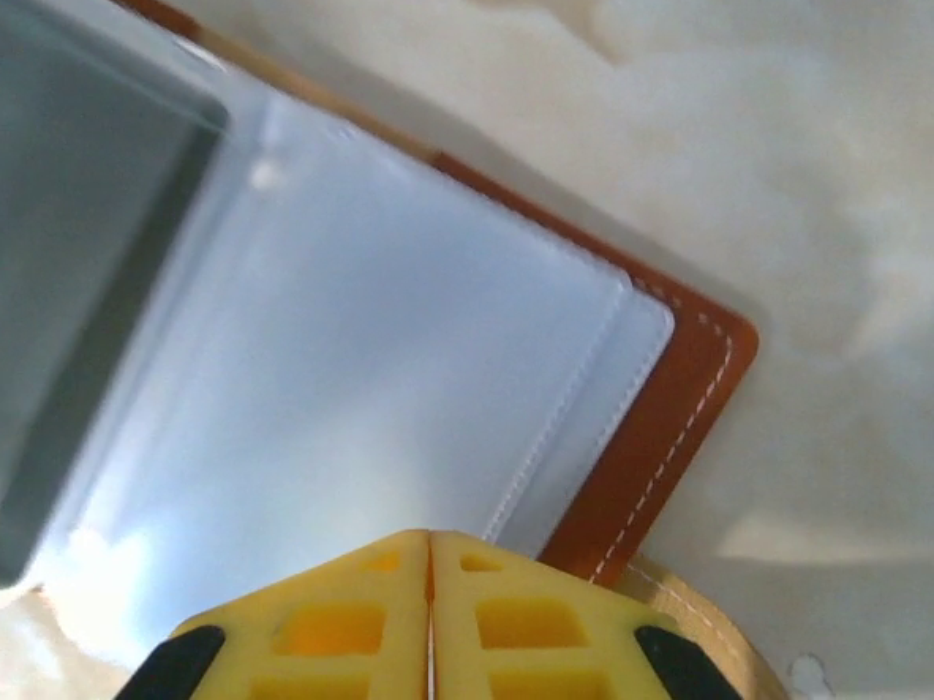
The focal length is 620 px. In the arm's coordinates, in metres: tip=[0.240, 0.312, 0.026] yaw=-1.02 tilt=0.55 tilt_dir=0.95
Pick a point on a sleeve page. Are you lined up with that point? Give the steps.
Sleeve page: at (399, 400)
Where the gripper would land: (448, 540)
Offset right in the picture ≈ -0.008 m
Offset up in the picture ≈ 0.024 m
Picture right, in the arm's axes = (cos(yaw), sin(yaw)) = (cos(-1.02), sin(-1.02)) = (0.523, -0.852)
Picture up, in the arm's axes = (-sin(yaw), cos(yaw)) = (0.852, 0.523)
Move = offset right × picture right + offset up × picture up = -0.008 × (0.523, -0.852) + 0.024 × (0.852, 0.523) = (0.016, 0.019) m
New position = tip + move = (0.240, 0.312) + (0.016, 0.019) = (0.256, 0.331) m
Length of the move = √(0.016² + 0.019²) = 0.025 m
Lined up (within 0.02 m)? 0.025 ≥ 0.02, so no
